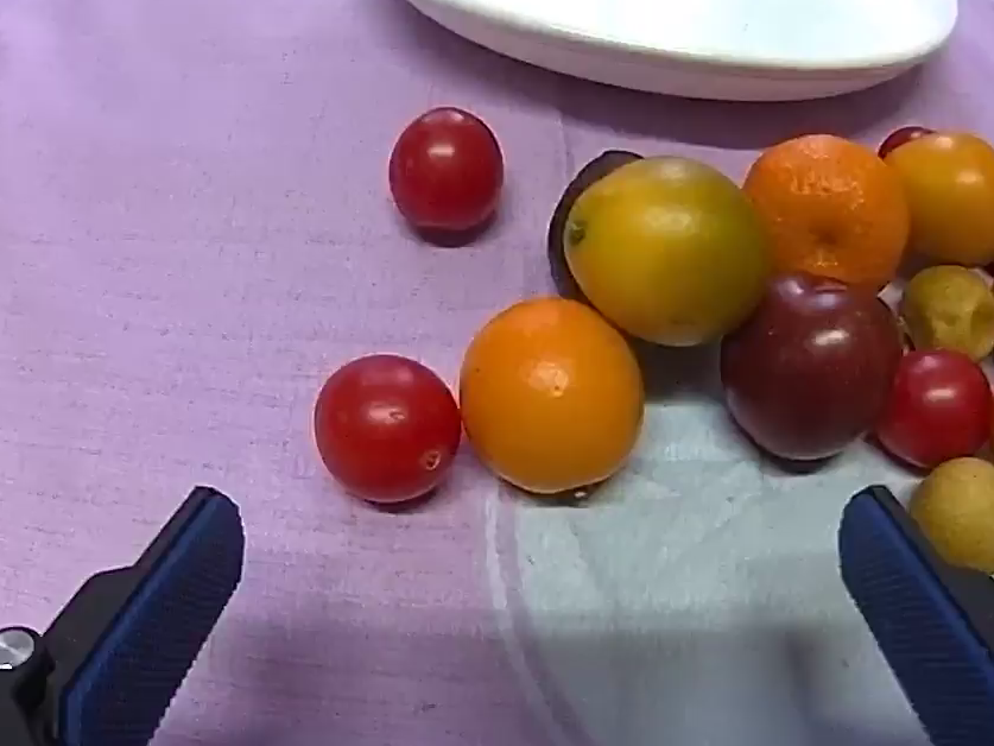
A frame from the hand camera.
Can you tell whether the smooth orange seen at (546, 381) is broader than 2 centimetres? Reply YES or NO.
YES.
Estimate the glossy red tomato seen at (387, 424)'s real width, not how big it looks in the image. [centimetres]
2.9 centimetres.
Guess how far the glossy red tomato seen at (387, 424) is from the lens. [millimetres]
134 millimetres.
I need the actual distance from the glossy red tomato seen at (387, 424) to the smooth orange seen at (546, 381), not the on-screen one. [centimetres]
3.1 centimetres.
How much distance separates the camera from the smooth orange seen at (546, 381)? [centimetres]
13.5 centimetres.
